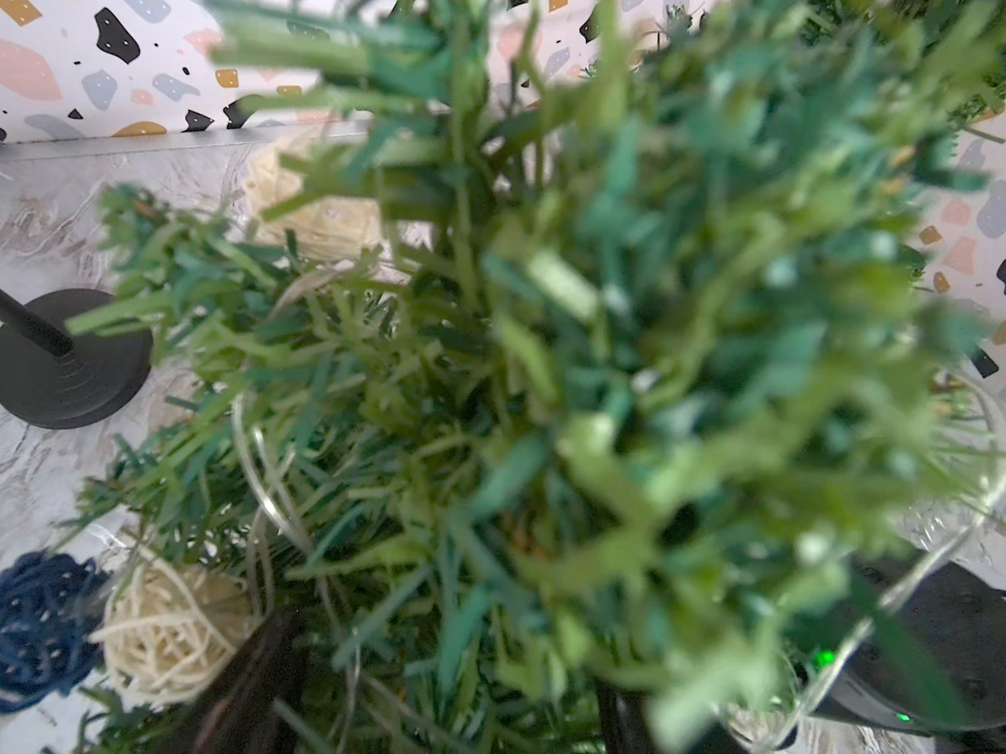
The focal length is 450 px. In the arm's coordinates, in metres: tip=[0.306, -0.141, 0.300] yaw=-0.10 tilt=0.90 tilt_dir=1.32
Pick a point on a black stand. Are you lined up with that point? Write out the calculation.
Black stand: at (68, 363)
Where the gripper would land, going straight down: (386, 594)
Offset right in the image ≈ -0.261 m
Offset up in the image ≈ 0.158 m
Image right, in the arm's axes = (cos(yaw), sin(yaw)) = (cos(-0.10), sin(-0.10)) = (0.995, -0.100)
Image up, in the arm's axes = (-sin(yaw), cos(yaw)) = (0.100, 0.995)
Move = offset right * image right + offset up * image up = -0.261 * (0.995, -0.100) + 0.158 * (0.100, 0.995) = (-0.244, 0.183) m
New position = tip + move = (0.306, -0.141) + (-0.244, 0.183) = (0.062, 0.042) m
Distance to move = sqrt((-0.244)^2 + 0.183^2) = 0.305 m
Lined up (within 0.02 m)? 0.305 >= 0.02, so no
